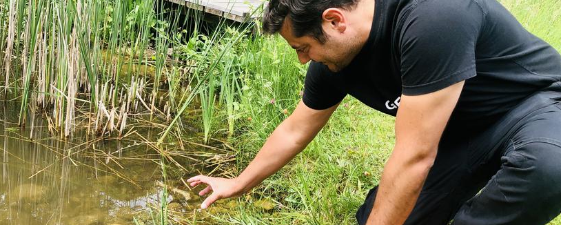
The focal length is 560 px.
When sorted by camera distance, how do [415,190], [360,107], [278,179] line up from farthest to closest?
[360,107] > [278,179] > [415,190]

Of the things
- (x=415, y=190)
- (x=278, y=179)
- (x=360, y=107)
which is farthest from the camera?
(x=360, y=107)

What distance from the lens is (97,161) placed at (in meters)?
3.04

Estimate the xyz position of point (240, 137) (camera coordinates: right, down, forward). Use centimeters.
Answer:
(-24, 15, 329)

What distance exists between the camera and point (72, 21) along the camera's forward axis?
3.14 metres

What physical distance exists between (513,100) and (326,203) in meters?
0.94

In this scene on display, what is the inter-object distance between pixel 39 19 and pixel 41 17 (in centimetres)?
7

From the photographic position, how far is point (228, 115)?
338 cm

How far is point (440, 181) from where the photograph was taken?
2195 mm

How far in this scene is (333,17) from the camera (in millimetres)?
1768

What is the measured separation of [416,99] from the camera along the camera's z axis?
169 cm

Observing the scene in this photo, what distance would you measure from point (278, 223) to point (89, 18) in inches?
58.7

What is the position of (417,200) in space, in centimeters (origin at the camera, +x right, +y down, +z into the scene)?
(55, 35, 226)

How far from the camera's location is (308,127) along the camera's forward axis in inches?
87.0

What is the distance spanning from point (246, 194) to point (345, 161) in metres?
0.55

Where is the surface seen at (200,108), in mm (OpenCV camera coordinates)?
(-552, -26, 3836)

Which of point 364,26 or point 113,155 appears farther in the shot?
point 113,155

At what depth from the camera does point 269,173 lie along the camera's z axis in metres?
2.25

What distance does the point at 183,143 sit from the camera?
10.9ft

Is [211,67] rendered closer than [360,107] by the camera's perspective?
Yes

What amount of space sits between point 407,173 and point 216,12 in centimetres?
281

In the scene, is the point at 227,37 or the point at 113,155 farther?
the point at 227,37

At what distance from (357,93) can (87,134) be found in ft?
5.81
